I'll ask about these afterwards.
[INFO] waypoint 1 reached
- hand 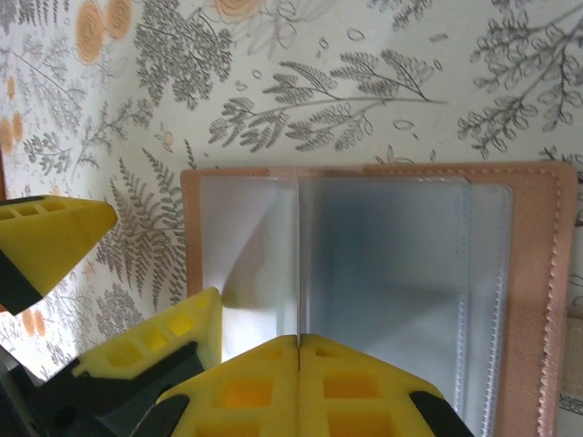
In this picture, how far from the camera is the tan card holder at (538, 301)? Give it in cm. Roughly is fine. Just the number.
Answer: 10
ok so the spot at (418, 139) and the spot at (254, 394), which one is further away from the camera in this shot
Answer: spot at (418, 139)
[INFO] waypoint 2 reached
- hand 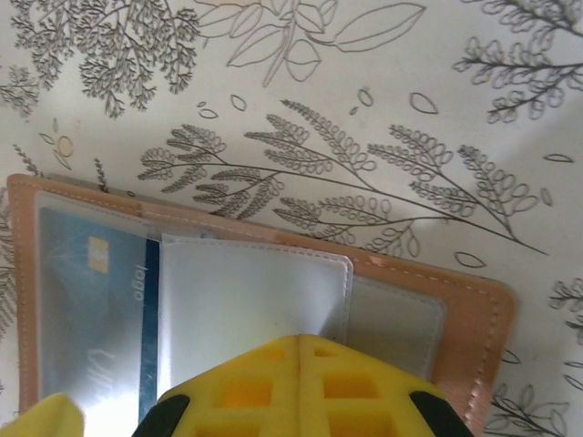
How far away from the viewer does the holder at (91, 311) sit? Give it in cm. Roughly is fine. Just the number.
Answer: 12
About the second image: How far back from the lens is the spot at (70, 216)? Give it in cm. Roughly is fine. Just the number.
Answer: 12
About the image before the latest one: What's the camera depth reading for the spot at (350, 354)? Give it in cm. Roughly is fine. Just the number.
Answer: 8
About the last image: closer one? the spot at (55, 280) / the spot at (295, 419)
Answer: spot at (295, 419)
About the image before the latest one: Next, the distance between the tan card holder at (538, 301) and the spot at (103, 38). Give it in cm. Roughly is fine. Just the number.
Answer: 27
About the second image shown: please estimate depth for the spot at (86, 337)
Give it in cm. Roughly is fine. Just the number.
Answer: 13
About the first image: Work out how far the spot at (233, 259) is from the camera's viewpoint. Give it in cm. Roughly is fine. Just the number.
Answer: 17
